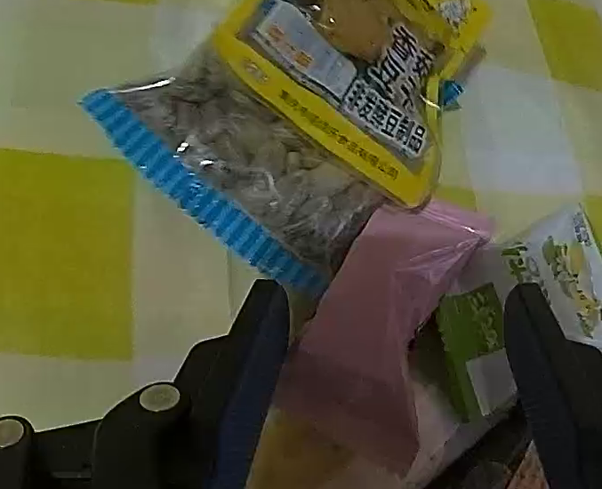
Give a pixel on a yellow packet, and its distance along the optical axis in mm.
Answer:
(355,51), 145 mm

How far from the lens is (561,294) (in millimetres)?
156

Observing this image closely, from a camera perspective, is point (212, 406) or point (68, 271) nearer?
point (212, 406)

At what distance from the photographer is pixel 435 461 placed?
0.456 ft

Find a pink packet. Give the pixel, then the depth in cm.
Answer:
(386, 304), 12.3 cm

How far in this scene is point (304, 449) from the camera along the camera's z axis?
133 millimetres

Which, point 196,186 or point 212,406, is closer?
point 212,406

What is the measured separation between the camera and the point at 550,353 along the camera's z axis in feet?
0.268

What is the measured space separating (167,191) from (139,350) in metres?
0.042

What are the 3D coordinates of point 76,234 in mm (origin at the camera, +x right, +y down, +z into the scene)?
(-59, -1, 137)

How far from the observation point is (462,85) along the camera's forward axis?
195 millimetres

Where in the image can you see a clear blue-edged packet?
(235,162)

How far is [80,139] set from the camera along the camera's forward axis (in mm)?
144

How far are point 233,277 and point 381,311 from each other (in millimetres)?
44

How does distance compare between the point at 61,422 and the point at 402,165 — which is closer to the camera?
the point at 61,422

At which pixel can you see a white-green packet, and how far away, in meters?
[568,277], 0.158 meters

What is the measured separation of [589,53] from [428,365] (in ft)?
0.603

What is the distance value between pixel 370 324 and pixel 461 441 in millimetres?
51

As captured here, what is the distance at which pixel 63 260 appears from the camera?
13.4cm

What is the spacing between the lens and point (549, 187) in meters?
0.194

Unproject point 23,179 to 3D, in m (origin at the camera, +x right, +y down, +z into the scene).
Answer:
(-0.076, -0.015, 0.135)
